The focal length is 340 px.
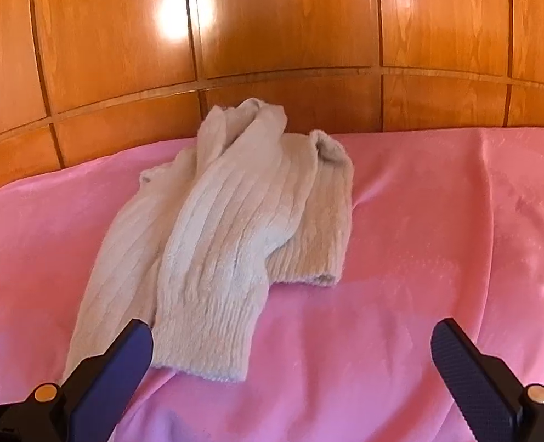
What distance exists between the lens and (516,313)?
0.256 m

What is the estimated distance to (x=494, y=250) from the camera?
0.330 m

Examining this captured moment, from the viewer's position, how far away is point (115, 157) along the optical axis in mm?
702

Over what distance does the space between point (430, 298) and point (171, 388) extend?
242 mm

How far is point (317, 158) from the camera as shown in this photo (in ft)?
1.652

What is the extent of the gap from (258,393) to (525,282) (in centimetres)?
29.3

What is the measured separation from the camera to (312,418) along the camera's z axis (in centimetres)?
22.0

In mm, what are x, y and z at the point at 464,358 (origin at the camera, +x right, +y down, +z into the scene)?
(55, 40, 81)

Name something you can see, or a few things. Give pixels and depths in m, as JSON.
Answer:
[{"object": "sweater", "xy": [214, 278], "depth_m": 0.285}]

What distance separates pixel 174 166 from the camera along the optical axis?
51.2cm

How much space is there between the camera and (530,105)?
694 mm

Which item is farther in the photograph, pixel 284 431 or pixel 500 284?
pixel 500 284

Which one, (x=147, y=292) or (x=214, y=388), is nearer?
(x=214, y=388)

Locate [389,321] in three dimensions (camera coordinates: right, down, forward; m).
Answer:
(0.102, 0.088, 0.276)

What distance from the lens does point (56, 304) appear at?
0.325 m

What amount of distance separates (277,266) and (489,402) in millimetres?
261

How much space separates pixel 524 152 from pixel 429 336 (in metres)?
0.519

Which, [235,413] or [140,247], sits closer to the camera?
[235,413]
